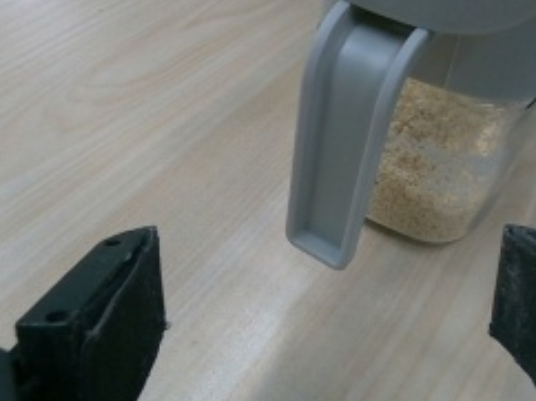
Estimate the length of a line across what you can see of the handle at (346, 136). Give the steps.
True size ~ 2.1 cm
Endpoints: (300, 120), (382, 149)
Apparent size = sqrt((382 - 300)**2 + (149 - 120)**2) = 87 px
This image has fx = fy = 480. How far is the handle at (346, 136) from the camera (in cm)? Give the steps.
Depth = focal length * true size / apparent size = 480 * 2.1 / 87 = 11.6 cm
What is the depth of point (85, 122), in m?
0.22
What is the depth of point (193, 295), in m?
0.16
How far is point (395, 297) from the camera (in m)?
0.17
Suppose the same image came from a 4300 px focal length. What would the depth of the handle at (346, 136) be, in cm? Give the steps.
Depth = focal length * true size / apparent size = 4300 * 2.1 / 87 = 103.8 cm
